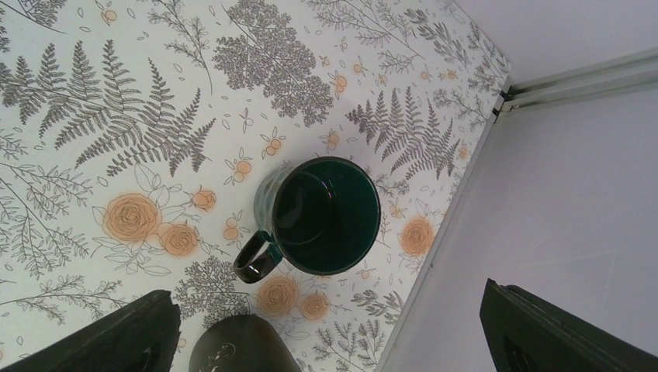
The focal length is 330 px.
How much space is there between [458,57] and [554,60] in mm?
120

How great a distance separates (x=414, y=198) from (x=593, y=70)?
10.17 inches

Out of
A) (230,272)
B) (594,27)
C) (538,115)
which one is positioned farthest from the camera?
(538,115)

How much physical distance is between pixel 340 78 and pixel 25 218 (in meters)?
0.287

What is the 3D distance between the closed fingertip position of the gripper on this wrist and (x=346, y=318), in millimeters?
280

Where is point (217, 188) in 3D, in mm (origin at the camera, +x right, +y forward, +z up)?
(-100, 296, 0)

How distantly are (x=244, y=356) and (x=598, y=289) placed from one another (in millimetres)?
309

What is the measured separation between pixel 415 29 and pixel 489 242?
0.268m

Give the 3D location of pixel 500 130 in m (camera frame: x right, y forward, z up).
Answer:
(0.245, 0.477, 0.084)

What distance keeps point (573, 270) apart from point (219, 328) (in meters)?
0.335

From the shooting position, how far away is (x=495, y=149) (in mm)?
469

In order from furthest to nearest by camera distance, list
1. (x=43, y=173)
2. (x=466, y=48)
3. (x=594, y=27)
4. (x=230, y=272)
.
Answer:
(x=466, y=48)
(x=594, y=27)
(x=230, y=272)
(x=43, y=173)

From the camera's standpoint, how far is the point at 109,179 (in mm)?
261

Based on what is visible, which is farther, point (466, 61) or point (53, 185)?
point (466, 61)

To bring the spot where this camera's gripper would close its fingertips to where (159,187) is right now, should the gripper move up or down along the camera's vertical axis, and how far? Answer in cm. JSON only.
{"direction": "up", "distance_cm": 3.5}

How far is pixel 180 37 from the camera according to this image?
278 millimetres

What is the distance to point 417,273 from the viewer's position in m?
0.391

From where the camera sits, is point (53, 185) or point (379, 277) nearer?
point (53, 185)

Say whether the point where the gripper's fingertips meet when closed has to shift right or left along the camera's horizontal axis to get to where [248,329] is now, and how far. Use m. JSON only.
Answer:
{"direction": "left", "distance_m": 0.070}

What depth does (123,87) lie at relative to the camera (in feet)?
0.862

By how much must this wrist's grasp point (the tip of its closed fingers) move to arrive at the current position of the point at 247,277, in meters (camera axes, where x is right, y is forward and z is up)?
(-0.063, 0.150, -0.031)

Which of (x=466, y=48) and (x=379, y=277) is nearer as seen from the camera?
(x=379, y=277)

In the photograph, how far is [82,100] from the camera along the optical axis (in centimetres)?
25.2

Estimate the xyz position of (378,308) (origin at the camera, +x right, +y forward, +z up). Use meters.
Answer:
(0.053, 0.371, -0.134)

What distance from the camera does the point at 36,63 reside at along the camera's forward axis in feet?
0.787

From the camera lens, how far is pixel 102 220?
26.0cm

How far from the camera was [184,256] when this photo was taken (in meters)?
0.286
